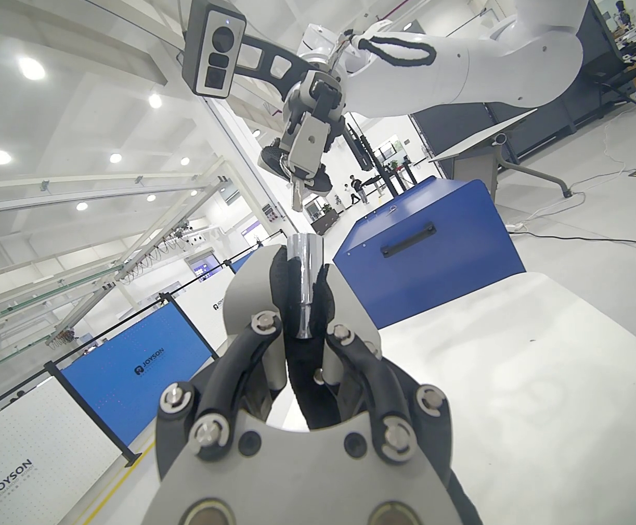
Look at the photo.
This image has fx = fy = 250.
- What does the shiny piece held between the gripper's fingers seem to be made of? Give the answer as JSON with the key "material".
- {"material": "metal"}
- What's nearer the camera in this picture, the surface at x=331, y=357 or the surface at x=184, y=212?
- The surface at x=331, y=357.
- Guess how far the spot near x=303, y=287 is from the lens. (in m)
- 0.12 m.
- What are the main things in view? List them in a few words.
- Gripper, shiny cylinder, white robot arm, blue box, white table, barrier panels, ceiling lights
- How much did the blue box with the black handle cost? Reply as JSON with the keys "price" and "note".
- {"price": null, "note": "The photo can't show what the blue box cost."}
